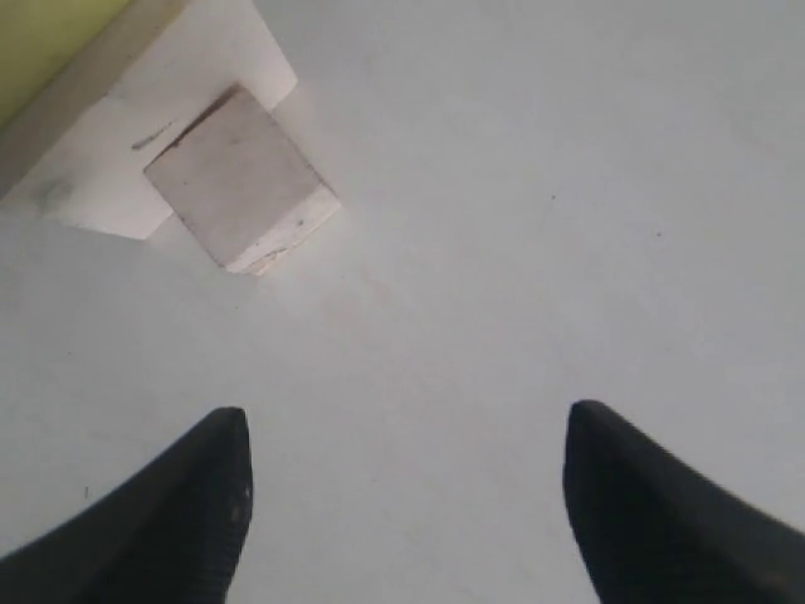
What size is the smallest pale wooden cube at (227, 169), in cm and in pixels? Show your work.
True size: about 5.1 cm
Endpoints: (191, 124), (290, 248)
Size in pixels = sqrt((290 - 191)^2 + (248 - 124)^2) = 159 px
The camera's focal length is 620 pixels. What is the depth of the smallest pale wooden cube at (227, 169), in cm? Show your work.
Distance from the camera = focal length * true size / size in pixels = 620 * 5.1 / 159 = 19.9 cm
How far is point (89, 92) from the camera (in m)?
0.15
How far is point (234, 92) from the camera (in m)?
0.19
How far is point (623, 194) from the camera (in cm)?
21.7
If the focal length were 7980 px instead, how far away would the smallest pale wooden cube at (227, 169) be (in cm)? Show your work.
Distance from the camera = focal length * true size / size in pixels = 7980 * 5.1 / 159 = 256.0 cm
